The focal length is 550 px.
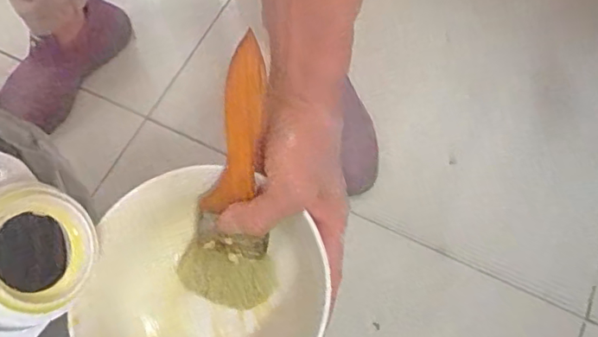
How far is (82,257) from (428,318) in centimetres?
47.4

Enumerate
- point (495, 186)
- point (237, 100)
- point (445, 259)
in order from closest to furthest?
point (237, 100) < point (445, 259) < point (495, 186)

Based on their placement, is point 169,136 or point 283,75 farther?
point 169,136

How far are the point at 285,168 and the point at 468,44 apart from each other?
587mm

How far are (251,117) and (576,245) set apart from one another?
591 millimetres

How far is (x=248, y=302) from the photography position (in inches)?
14.34

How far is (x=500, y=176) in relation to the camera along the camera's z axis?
0.764 metres

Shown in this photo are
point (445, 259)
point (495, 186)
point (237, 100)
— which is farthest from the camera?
point (495, 186)

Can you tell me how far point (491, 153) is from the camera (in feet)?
2.536

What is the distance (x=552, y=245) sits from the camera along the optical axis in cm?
73.1

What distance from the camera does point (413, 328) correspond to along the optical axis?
64.9cm

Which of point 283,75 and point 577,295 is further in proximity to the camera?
point 577,295

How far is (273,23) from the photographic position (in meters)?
0.309

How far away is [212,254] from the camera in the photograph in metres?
0.352

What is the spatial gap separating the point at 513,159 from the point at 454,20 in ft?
0.735

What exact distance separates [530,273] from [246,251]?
50.4 cm

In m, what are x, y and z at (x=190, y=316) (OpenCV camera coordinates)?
(-0.073, 0.100, 0.368)

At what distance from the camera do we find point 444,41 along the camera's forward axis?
2.626ft

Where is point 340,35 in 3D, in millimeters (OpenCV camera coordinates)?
(23, -72, 298)

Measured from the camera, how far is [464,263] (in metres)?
0.692

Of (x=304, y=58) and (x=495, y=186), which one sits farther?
(x=495, y=186)

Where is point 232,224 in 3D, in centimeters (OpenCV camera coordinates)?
(-4.1, 3.4, 33.2)

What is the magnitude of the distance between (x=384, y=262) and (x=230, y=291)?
0.351m
